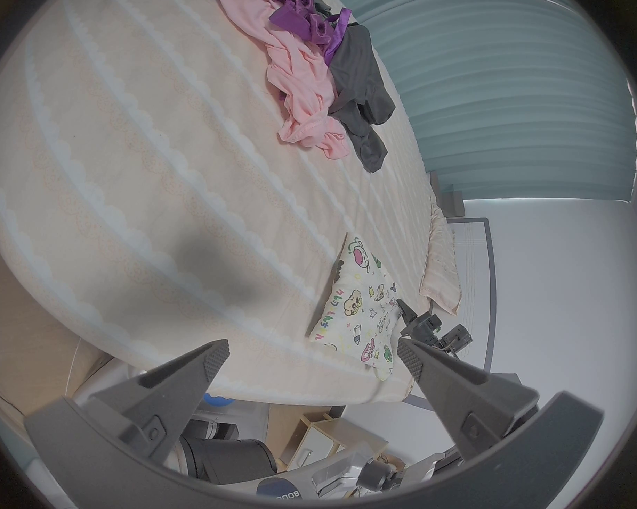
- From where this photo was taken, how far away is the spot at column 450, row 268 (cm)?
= 101.1
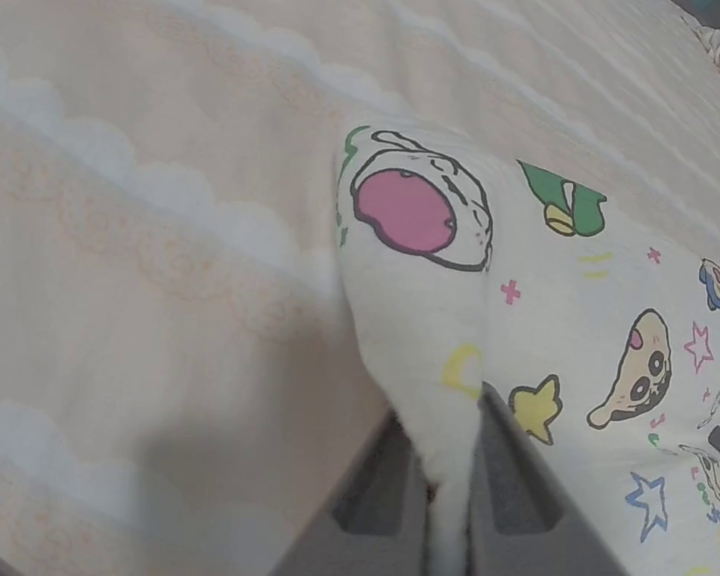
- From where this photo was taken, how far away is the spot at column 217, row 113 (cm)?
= 12.1
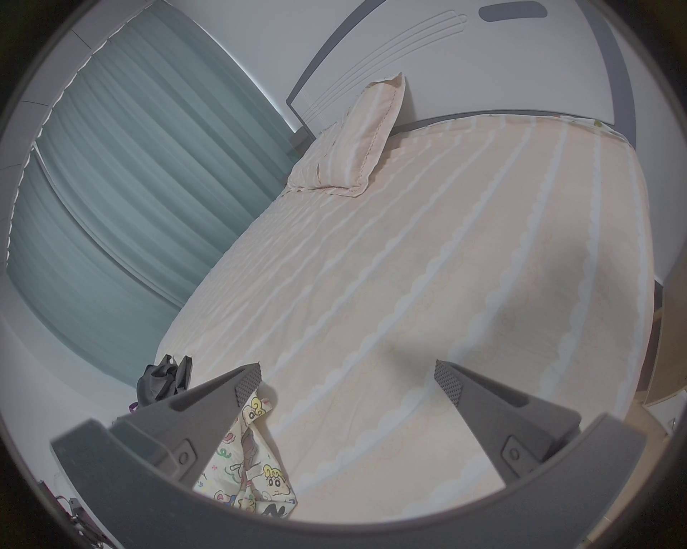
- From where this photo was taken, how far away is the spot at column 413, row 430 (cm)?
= 12.0
